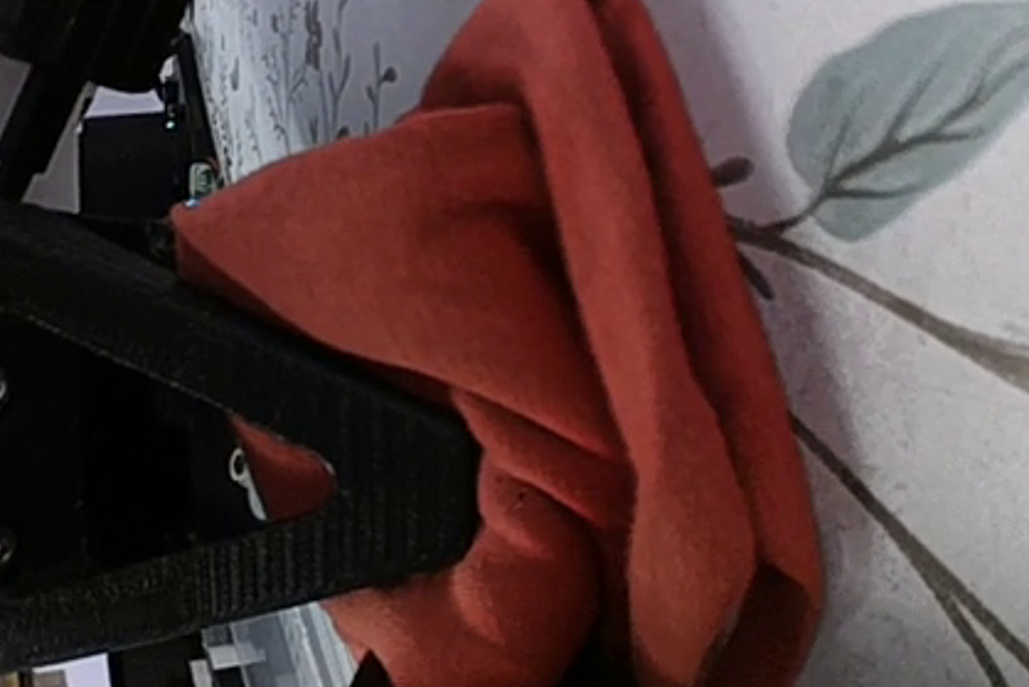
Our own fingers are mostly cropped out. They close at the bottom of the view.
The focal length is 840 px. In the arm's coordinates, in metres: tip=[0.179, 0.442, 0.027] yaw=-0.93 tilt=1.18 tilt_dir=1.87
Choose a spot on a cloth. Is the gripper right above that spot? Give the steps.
Cloth: at (518, 249)
Going straight down, the gripper lands at: (600, 638)
Gap right in the image ≈ 0.006 m, after correcting for the viewing angle (in raw pixels, the point is left of the landing spot)
Gap up in the image ≈ 0.053 m
Image right, in the arm's axes = (cos(yaw), sin(yaw)) = (cos(-0.93), sin(-0.93)) = (0.598, -0.802)
Image up, in the arm's axes = (-sin(yaw), cos(yaw)) = (0.802, 0.598)
Move = gap right · image right + gap up · image up = 0.006 · (0.598, -0.802) + 0.053 · (0.802, 0.598) = (0.046, 0.027) m
Target = tip + move = (0.179, 0.442) + (0.046, 0.027) = (0.225, 0.469) m
Length of the move = √(0.046² + 0.027²) = 0.053 m
Lined up (within 0.02 m)? 0.053 ≥ 0.02, so no
